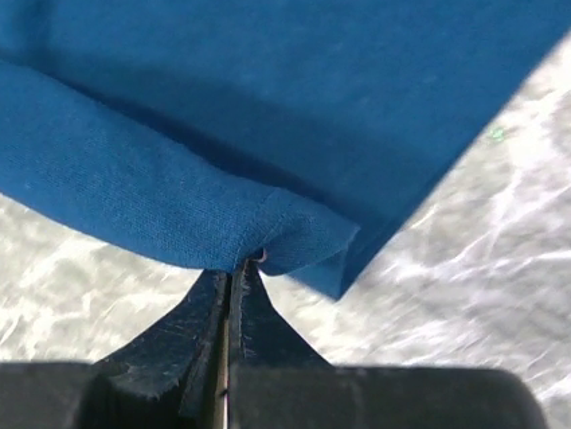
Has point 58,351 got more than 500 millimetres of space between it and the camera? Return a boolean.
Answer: False
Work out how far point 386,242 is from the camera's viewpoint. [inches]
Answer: Somewhere near 8.2 inches.
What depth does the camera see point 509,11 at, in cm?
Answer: I'd say 17.1 centimetres.
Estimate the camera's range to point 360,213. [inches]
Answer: Point 360,213 sits about 8.0 inches away.
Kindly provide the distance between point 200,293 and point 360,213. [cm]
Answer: Around 10.3 centimetres.
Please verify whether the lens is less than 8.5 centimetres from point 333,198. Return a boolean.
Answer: False
